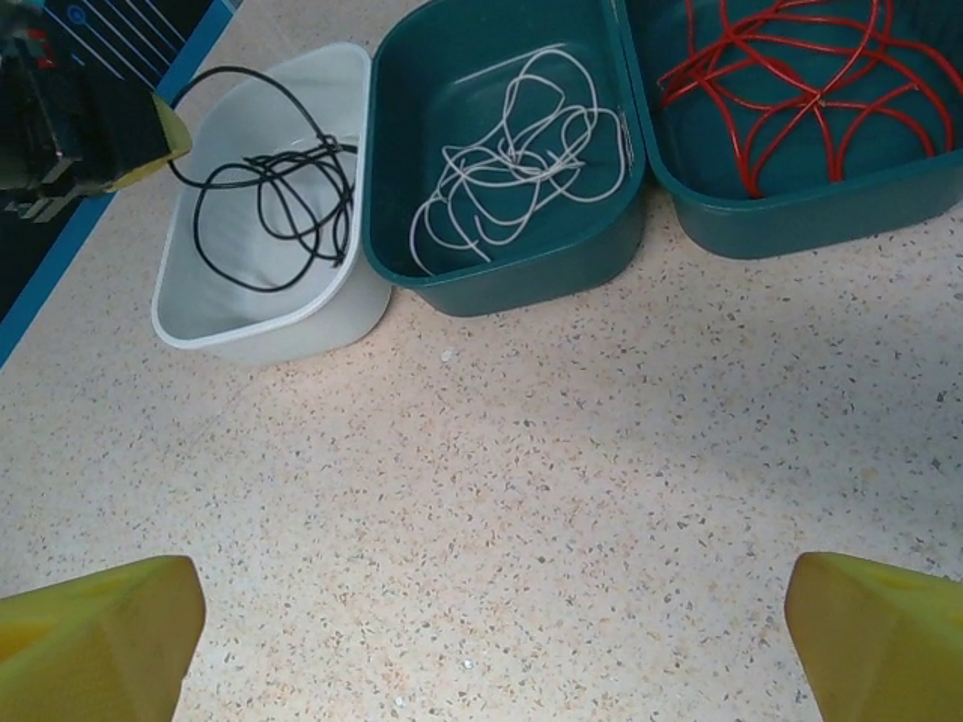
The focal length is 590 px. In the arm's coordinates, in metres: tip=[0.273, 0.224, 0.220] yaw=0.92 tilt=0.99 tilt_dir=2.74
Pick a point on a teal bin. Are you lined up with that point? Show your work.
Teal bin: at (446, 63)
Where the gripper would land if lowered straight down: (654, 641)
Error right in the picture ≈ -0.096 m
Error up in the picture ≈ 0.402 m
Picture right, in the arm's axes = (cos(yaw), sin(yaw)) = (cos(0.92), sin(0.92)) = (0.606, 0.796)
Picture up, in the arm's axes = (-sin(yaw), cos(yaw)) = (-0.796, 0.606)
Move = error right × picture right + error up × picture up = -0.096 × (0.606, 0.796) + 0.402 × (-0.796, 0.606) = (-0.378, 0.167) m
Target = tip + move = (0.273, 0.224) + (-0.378, 0.167) = (-0.105, 0.391) m
Length of the move = √((-0.378)² + 0.167²) = 0.413 m
Lined up (within 0.02 m)? 0.413 ≥ 0.02, so no
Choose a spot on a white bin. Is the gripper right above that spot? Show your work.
White bin: at (202, 312)
Where the gripper would land if lowered straight down: (654, 641)
Error right in the picture ≈ -0.283 m
Error up in the picture ≈ 0.220 m
Picture right, in the arm's axes = (cos(yaw), sin(yaw)) = (cos(0.92), sin(0.92)) = (0.606, 0.796)
Picture up, in the arm's axes = (-sin(yaw), cos(yaw)) = (-0.796, 0.606)
Move = error right × picture right + error up × picture up = -0.283 × (0.606, 0.796) + 0.220 × (-0.796, 0.606) = (-0.347, -0.092) m
Target = tip + move = (0.273, 0.224) + (-0.347, -0.092) = (-0.074, 0.132) m
Length of the move = √((-0.347)² + (-0.092)²) = 0.359 m
Lined up (within 0.02 m)? 0.359 ≥ 0.02, so no
